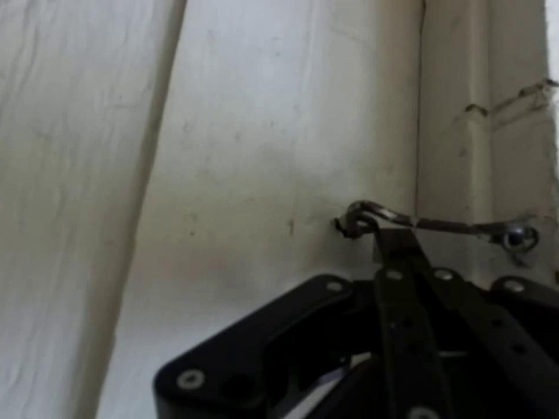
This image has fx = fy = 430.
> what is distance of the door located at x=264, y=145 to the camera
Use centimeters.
16.1 cm.
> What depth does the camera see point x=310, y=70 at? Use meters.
0.179 m.
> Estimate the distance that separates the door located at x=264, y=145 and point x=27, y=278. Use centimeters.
8.6 cm.
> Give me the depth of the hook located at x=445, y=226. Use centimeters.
14.9 cm.
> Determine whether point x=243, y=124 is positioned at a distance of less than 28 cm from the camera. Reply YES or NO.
YES.
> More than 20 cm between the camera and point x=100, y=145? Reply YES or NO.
NO.
